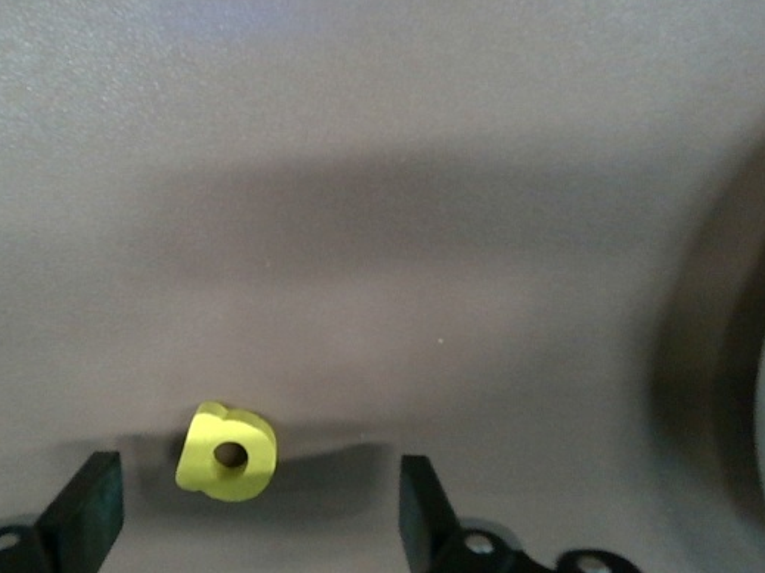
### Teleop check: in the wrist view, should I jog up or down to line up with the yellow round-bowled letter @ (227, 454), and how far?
0.8 cm up.

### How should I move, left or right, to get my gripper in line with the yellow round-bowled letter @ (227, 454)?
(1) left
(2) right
1

